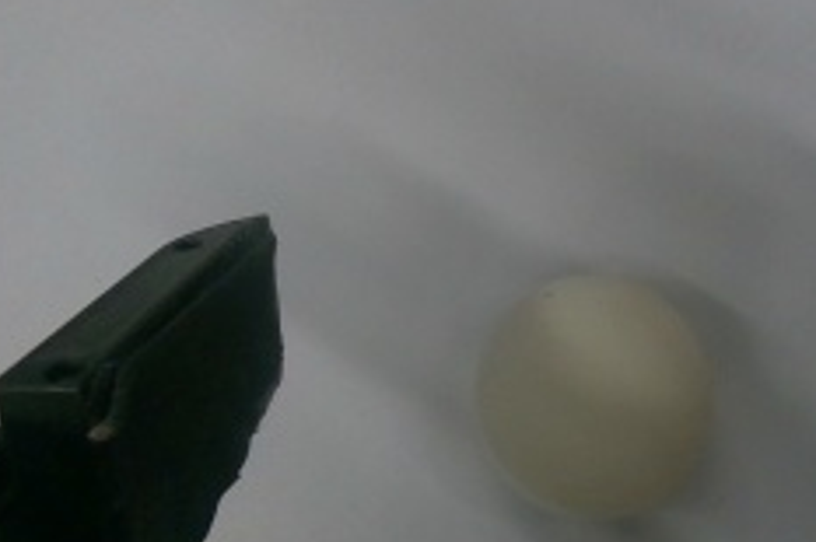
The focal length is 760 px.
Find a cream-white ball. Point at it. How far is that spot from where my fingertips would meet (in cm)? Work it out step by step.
Where the fingertips would meet: pixel (584, 260), depth ≈ 11.2 cm
Cream-white ball: pixel (593, 372), depth ≈ 14.9 cm
Ahead = object depth - fingertip depth = 14.9 - 11.2 = 3.7 cm
Right of the fingertips ≈ 0.5 cm
Down from the fingertips ≈ 2.4 cm
Total distance = sqrt(ahead^2 + right^2 + down^2) = sqrt(3.7^2 + 0.5^2 + 2.4^2) = 4.4 cm
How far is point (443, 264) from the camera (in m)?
0.157
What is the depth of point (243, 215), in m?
0.161
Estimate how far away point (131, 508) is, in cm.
6.2
